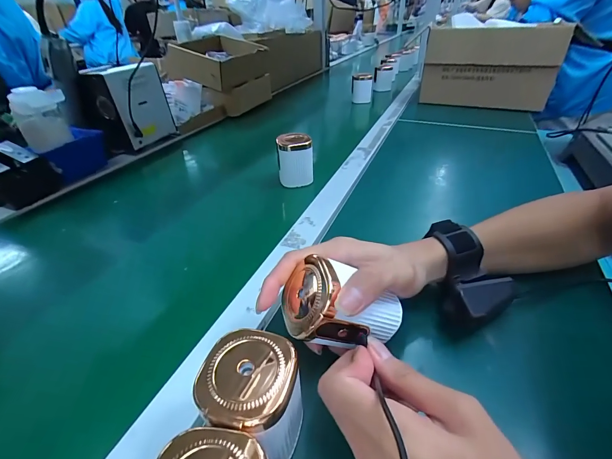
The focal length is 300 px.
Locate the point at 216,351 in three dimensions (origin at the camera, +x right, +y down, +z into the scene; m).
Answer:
(-0.053, 0.073, 0.182)

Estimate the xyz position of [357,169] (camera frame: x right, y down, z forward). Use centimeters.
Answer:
(9.0, -10.6, 53.4)

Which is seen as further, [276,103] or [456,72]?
[276,103]

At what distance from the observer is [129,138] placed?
60.4 cm

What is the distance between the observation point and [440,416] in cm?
16.0

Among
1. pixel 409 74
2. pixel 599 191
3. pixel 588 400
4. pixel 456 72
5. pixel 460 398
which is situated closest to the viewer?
pixel 460 398

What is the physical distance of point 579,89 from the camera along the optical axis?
35.36 inches

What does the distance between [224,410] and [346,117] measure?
103.5cm

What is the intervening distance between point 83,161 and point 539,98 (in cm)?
98.4

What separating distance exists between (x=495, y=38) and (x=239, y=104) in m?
0.644

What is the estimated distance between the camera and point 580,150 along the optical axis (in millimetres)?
671

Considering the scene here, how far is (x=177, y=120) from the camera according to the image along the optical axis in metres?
0.740

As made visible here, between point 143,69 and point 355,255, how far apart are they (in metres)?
0.609

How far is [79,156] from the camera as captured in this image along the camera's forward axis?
1.695 ft

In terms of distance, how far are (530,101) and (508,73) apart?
8.7 cm

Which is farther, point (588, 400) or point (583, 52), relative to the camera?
point (583, 52)

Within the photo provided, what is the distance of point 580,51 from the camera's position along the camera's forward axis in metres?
0.857

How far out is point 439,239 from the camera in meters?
0.272

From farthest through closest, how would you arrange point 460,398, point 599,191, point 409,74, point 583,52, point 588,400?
point 409,74, point 583,52, point 599,191, point 588,400, point 460,398

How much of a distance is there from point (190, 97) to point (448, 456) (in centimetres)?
81.1

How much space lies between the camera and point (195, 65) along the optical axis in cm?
78.5

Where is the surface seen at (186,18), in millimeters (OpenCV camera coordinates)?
(-362, -643, 925)

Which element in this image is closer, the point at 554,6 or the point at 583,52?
the point at 554,6
